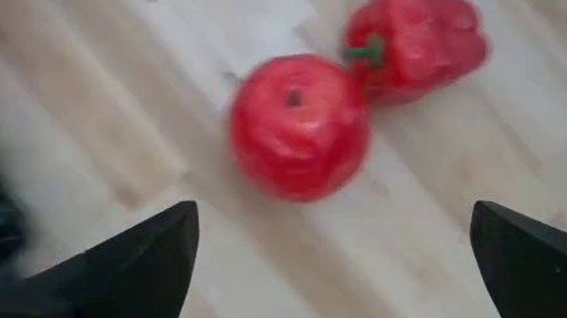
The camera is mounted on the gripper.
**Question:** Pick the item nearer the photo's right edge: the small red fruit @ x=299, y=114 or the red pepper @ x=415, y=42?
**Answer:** the red pepper

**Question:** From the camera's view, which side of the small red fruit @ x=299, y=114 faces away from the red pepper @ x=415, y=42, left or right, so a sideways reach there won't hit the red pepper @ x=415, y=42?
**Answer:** left

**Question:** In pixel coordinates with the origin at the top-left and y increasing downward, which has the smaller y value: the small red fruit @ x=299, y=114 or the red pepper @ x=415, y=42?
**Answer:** the red pepper

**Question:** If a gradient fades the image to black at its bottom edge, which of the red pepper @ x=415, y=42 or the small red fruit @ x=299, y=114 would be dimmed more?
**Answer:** the small red fruit

